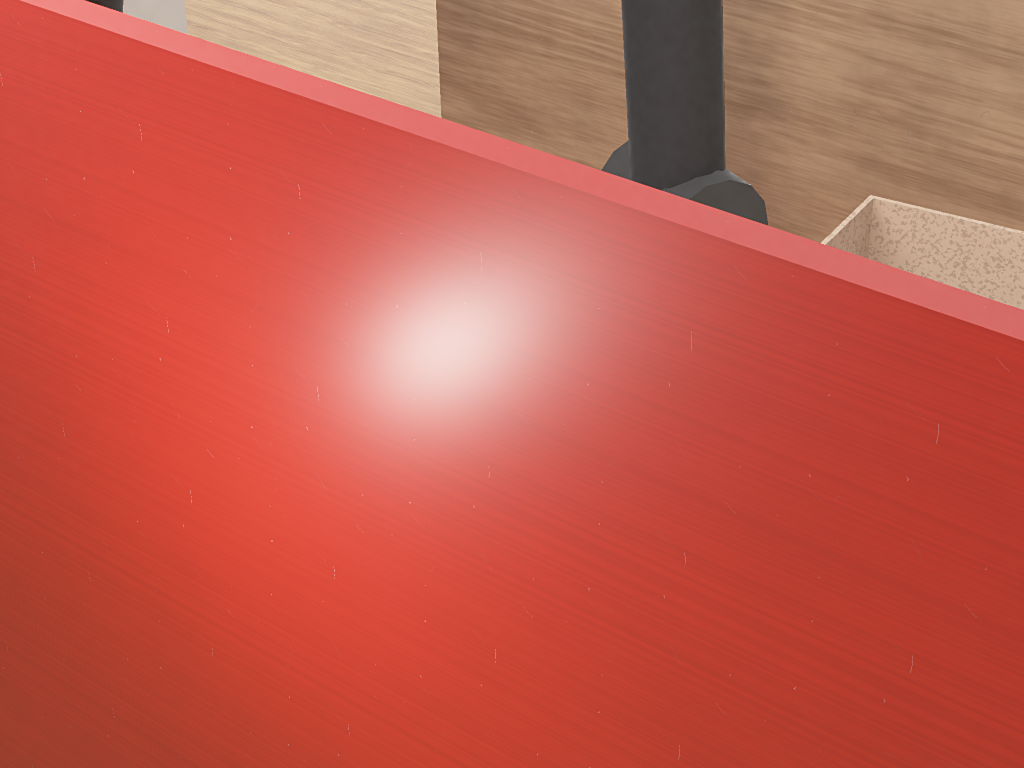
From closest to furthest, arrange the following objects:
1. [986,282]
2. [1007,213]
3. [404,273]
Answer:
[404,273] < [986,282] < [1007,213]

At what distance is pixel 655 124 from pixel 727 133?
56.5cm

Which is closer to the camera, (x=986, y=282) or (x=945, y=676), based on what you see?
(x=945, y=676)

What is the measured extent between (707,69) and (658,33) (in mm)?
52

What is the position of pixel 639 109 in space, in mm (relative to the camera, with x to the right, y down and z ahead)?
(102, -220, 1541)

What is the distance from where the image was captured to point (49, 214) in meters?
1.074

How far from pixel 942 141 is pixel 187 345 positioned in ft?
3.555

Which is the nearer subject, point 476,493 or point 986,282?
point 476,493

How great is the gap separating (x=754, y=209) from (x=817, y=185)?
0.474m

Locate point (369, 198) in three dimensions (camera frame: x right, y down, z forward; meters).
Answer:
(-0.066, -0.086, 0.889)

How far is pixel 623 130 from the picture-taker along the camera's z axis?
2181 mm

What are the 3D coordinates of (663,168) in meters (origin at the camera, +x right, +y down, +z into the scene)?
(0.123, -0.174, 1.556)

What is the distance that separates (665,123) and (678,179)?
0.051m

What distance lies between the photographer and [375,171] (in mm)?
879

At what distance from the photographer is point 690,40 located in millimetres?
1493

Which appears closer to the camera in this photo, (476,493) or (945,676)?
(945,676)

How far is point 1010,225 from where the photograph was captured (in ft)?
6.246

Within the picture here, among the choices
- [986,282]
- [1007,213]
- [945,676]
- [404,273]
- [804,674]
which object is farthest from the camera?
[1007,213]

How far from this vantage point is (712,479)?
32.39 inches

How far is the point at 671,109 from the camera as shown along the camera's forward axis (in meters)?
1.524

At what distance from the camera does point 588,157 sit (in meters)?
2.234

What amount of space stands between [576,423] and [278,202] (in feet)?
0.627

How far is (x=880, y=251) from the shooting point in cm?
151.2
